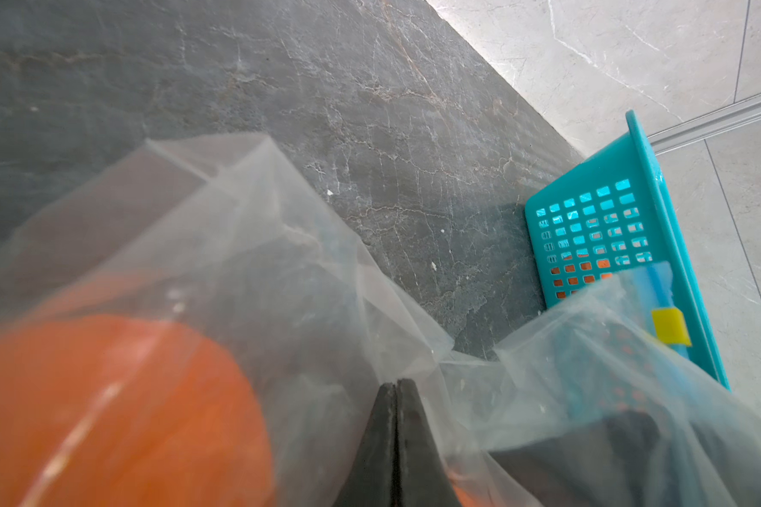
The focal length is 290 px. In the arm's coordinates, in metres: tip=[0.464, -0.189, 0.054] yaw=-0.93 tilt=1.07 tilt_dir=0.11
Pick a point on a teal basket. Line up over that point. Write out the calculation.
Teal basket: pixel (590, 234)
Where the gripper would land: (339, 394)
Error right in the picture ≈ 0.195 m
Error up in the picture ≈ 0.103 m
Picture right, in the arm's axes = (cos(yaw), sin(yaw)) = (cos(-0.93), sin(-0.93)) = (0.598, -0.802)
Picture up, in the arm's axes = (-sin(yaw), cos(yaw)) = (0.802, 0.598)
Move = error right × picture right + error up × picture up = 0.195 × (0.598, -0.802) + 0.103 × (0.802, 0.598) = (0.199, -0.095) m
Goal = tip + move = (0.464, -0.189) + (0.199, -0.095) = (0.663, -0.284) m
Distance to move = √(0.199² + (-0.095)²) = 0.221 m
Lined up before the move (within 0.02 m)? 0.221 ≥ 0.02, so no
